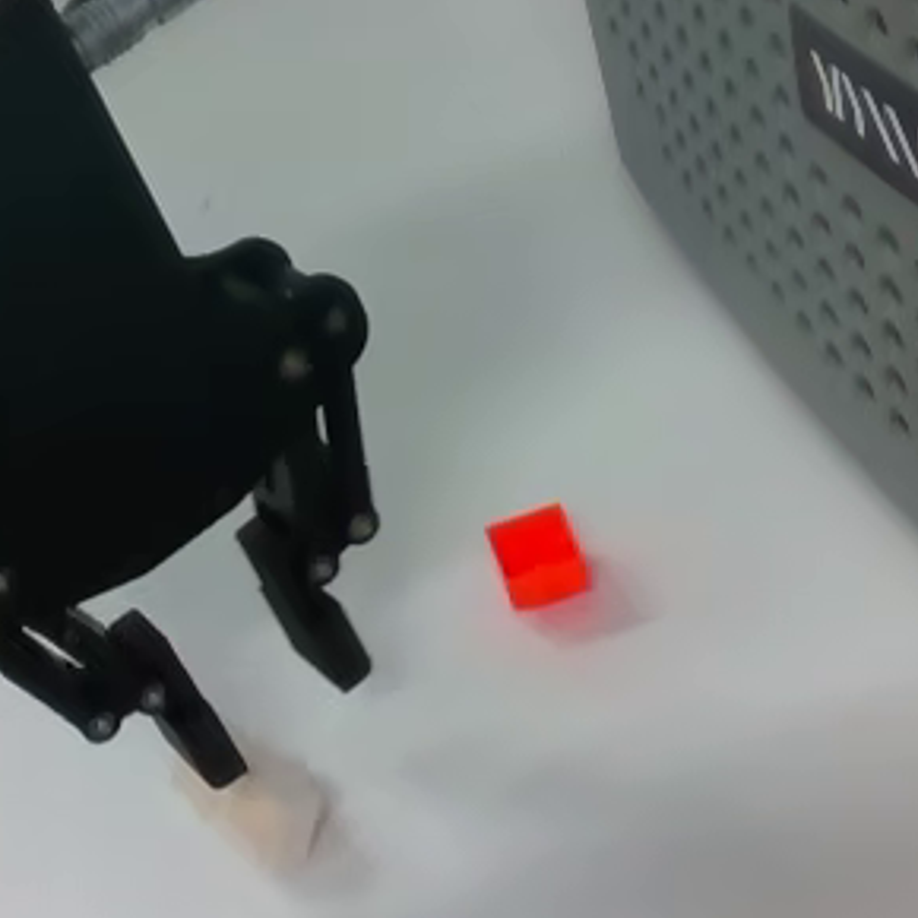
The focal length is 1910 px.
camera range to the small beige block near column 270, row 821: 34.6 cm
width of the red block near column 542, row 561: 1.6 cm
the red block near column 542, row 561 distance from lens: 36.8 cm
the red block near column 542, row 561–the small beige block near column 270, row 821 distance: 7.3 cm
